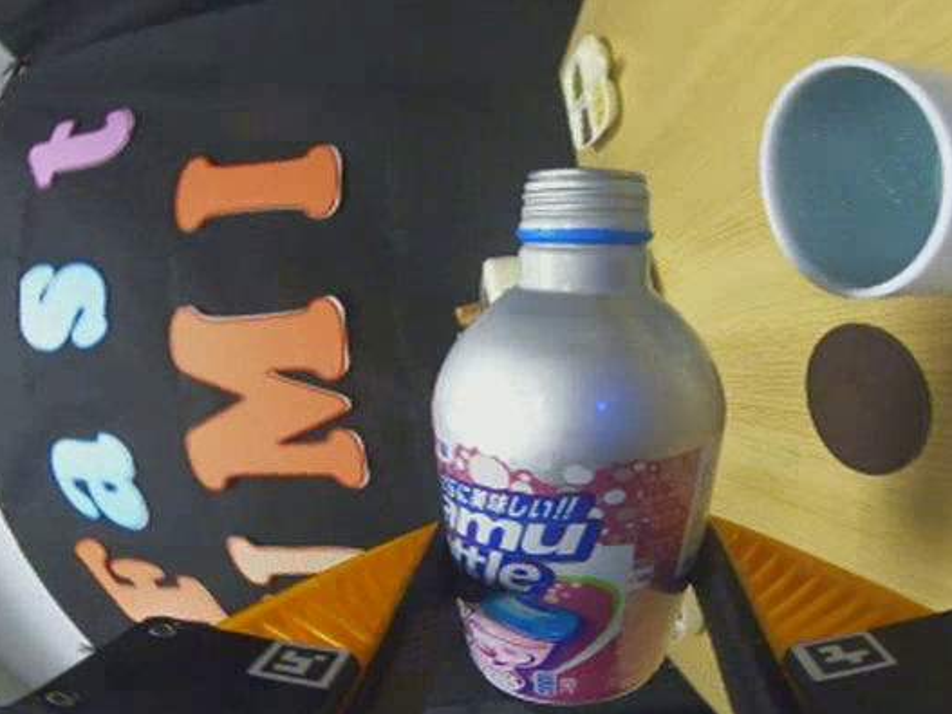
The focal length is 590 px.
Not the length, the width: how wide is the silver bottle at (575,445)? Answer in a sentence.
In reality, the silver bottle at (575,445) is 0.057 m wide.
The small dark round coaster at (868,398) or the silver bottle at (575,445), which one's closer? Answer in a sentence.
In the depth comparison of the silver bottle at (575,445) and the small dark round coaster at (868,398), the closer one is the silver bottle.
